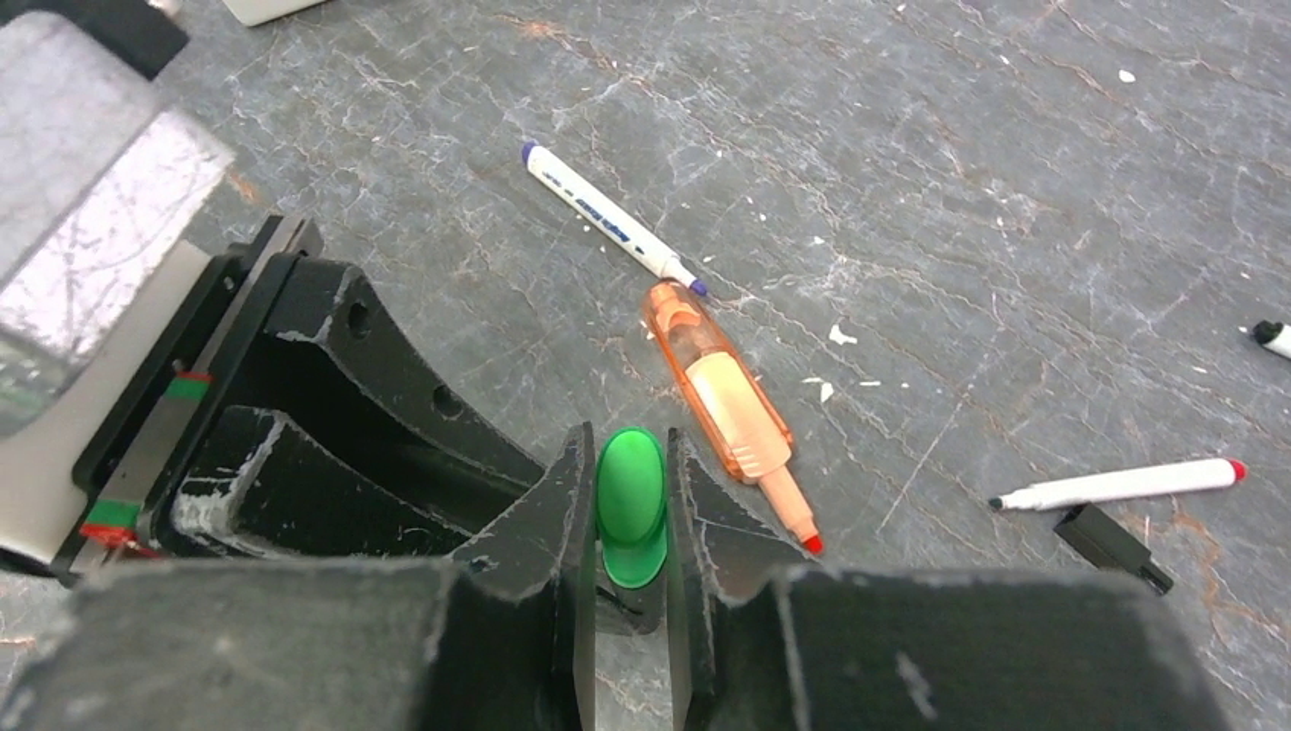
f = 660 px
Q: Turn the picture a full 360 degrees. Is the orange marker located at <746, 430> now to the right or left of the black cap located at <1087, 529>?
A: left
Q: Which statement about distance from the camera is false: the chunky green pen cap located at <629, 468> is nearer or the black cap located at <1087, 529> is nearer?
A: the black cap is nearer
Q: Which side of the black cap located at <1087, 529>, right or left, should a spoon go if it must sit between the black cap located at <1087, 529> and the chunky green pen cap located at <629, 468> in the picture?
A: left
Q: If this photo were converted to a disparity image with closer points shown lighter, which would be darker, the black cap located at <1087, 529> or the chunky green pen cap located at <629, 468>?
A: the black cap
